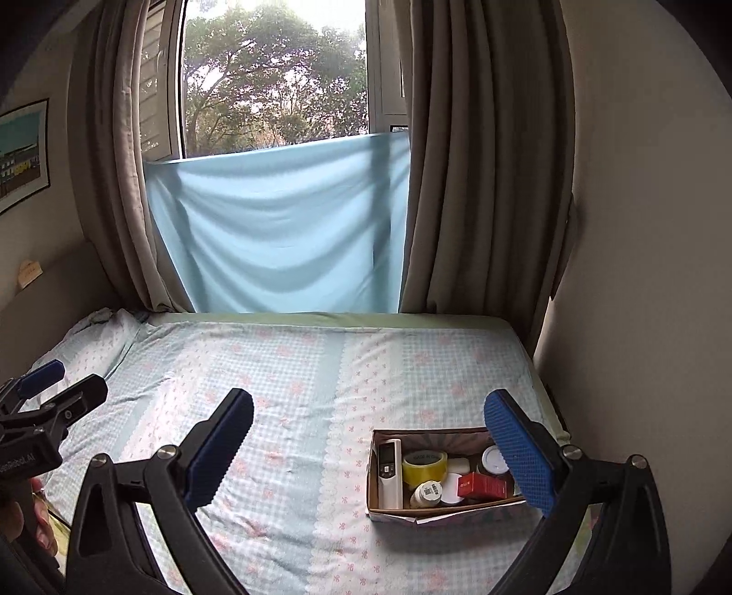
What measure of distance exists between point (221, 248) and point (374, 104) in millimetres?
892

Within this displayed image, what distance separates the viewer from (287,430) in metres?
0.630

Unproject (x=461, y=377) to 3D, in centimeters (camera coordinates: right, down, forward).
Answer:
(26.5, 18.0, 73.9)

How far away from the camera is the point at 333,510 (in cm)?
46.4

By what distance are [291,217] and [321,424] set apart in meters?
0.799

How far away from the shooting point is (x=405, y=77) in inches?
25.15

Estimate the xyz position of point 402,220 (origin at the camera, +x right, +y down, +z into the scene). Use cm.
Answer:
(13.9, -36.2, 104.6)

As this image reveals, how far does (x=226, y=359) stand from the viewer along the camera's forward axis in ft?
2.732

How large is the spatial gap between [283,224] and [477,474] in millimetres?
1071

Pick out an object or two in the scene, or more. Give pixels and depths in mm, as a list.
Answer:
- remote [389, 471]: 480 mm
- cardboard box [379, 503]: 451 mm
- white bottle [425, 494]: 397 mm
- yellow tape roll [423, 467]: 461 mm
- bed [283, 366]: 809 mm
- red box [482, 486]: 418 mm

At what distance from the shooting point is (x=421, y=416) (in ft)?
2.133

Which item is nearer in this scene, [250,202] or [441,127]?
[441,127]

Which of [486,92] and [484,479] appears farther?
[486,92]

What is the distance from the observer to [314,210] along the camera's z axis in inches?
40.79

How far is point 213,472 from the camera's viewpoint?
0.241 feet

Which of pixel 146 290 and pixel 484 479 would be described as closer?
pixel 484 479

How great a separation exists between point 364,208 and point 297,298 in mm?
512

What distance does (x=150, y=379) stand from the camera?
739 mm
